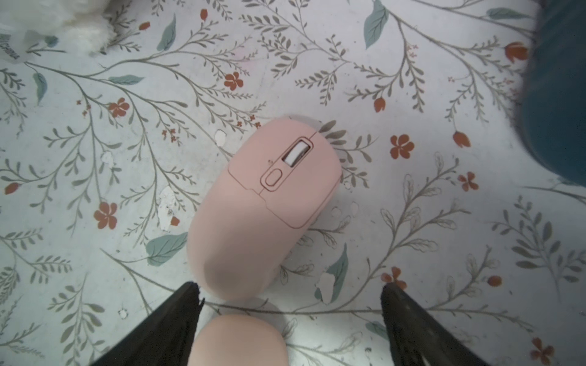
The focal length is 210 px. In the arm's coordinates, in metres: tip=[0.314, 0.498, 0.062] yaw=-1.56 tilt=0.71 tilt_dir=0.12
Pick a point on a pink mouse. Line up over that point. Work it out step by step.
Pink mouse: pixel (267, 197)
Spot straight below the gripper: (297, 280)
Offset right in the picture: about -0.012 m
Offset up in the picture: about 0.042 m
Picture right, in the arm's axes = (cos(yaw), sin(yaw)) = (cos(-1.56), sin(-1.56)) = (0.011, -1.000)
Picture up, in the arm's axes = (-sin(yaw), cos(yaw)) = (1.000, 0.011)
Move = offset right * picture right + offset up * picture up = -0.012 * (0.011, -1.000) + 0.042 * (1.000, 0.011) = (0.042, 0.012) m
Goal = tip + move = (0.314, 0.498) + (0.042, 0.012) = (0.356, 0.510) m
Length of the move = sqrt(0.042^2 + 0.012^2) = 0.044 m
Lined up before moving (within 0.02 m)? 0.044 >= 0.02, so no
